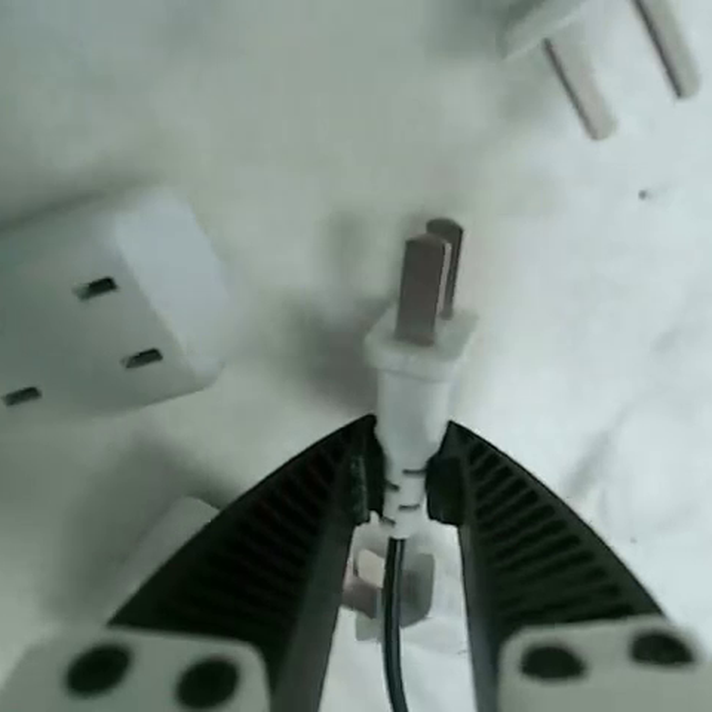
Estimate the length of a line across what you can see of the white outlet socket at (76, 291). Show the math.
Actual span ≈ 3.8 cm
Edge pixels: (57, 213), (106, 412)
Span in pixels = √((106 − 57)² + (412 − 213)²) = 205 px
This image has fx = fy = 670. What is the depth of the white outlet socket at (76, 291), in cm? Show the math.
Depth = focal length × actual span ÷ span in pixels = 670 × 3.8 ÷ 205 = 12.4 cm
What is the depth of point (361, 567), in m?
0.149
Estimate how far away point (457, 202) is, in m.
0.115
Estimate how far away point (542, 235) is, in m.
0.116
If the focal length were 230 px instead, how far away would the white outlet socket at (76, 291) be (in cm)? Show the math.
Depth = focal length × actual span ÷ span in pixels = 230 × 3.8 ÷ 205 = 4.3 cm
